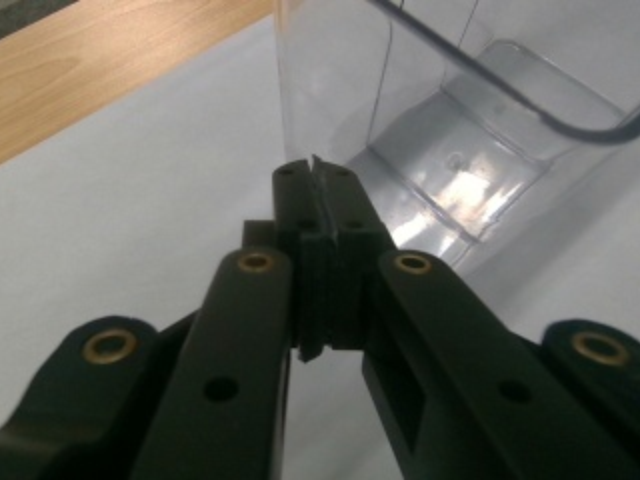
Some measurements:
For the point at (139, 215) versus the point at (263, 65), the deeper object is the point at (263, 65).
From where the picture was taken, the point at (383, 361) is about 0.086 m away.
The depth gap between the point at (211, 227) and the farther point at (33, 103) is 0.045 m.
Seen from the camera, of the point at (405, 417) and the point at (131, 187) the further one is the point at (131, 187).
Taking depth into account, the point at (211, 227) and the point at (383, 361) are 0.088 m apart.
